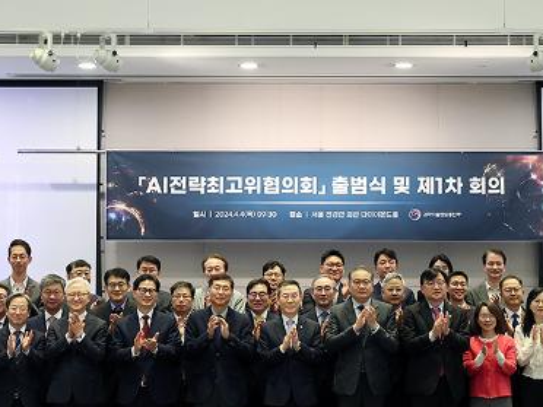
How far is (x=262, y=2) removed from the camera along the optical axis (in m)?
7.65

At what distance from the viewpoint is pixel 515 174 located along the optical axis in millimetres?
8270

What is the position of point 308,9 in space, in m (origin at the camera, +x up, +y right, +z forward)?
(1.28, 0.25, 7.66)

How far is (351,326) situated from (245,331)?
1.84ft

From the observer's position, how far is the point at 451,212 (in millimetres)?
8321

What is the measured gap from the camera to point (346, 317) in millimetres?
6180

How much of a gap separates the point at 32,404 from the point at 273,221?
2.69 metres

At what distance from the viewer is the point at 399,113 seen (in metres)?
8.59

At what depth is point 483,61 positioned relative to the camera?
7810 millimetres

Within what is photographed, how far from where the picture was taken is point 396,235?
8.33 m

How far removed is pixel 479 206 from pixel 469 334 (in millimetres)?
2259

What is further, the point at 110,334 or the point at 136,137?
the point at 136,137

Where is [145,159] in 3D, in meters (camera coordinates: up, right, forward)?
(0.31, -0.90, 8.34)

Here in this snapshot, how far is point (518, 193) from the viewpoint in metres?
8.26

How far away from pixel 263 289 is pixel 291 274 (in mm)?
2151

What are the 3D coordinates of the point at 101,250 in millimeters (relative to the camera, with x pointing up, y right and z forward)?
(-341, -1240, 8551)

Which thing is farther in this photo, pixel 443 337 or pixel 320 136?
pixel 320 136

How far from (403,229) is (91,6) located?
8.78 ft

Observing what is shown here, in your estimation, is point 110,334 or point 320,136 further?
point 320,136

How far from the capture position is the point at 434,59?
7.68 metres

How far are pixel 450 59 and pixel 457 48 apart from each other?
10cm
